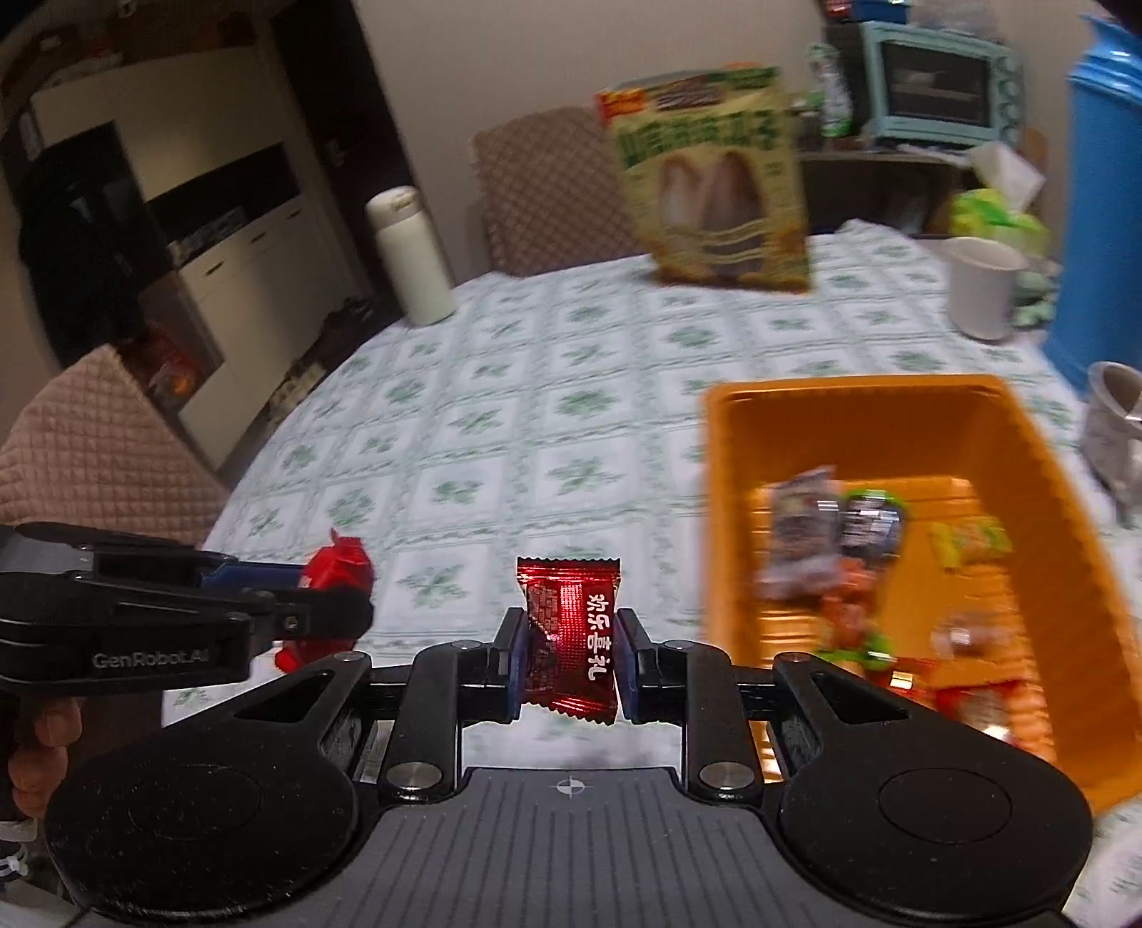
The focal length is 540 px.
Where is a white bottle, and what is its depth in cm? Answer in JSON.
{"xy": [406, 240], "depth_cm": 58.9}
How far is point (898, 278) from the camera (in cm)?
50.2
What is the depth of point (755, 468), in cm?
32.8
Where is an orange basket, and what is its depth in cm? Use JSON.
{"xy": [953, 446], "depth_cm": 28.6}
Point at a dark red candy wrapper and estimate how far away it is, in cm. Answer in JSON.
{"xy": [569, 594], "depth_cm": 14.3}
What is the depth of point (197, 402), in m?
1.79
